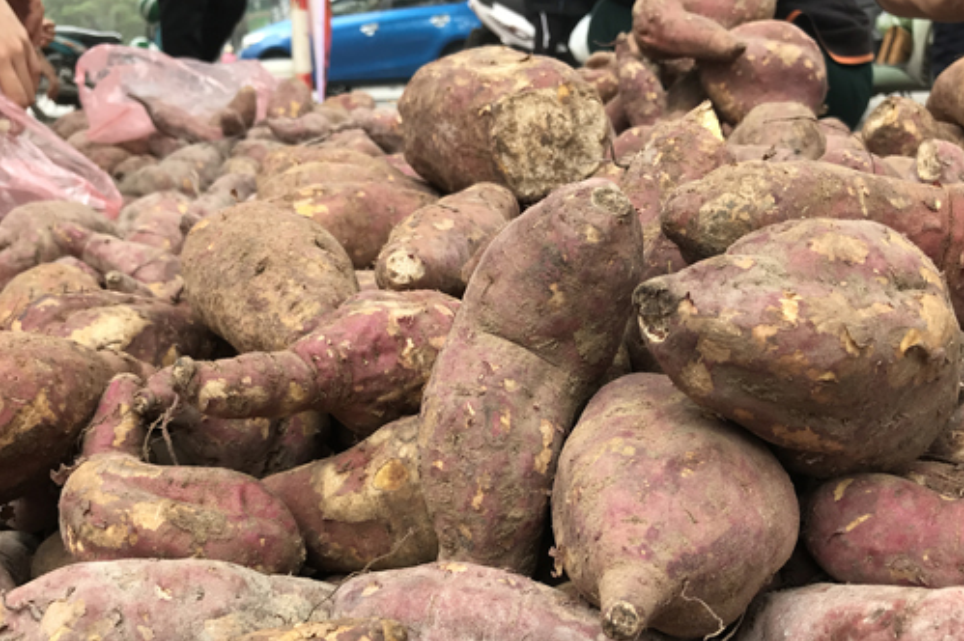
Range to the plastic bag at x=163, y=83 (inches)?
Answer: 79.0
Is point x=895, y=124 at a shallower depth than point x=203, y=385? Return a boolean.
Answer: false
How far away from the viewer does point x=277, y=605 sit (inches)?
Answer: 39.1
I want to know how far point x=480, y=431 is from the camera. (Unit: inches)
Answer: 39.9
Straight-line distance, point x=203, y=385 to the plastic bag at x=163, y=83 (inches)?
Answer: 43.6
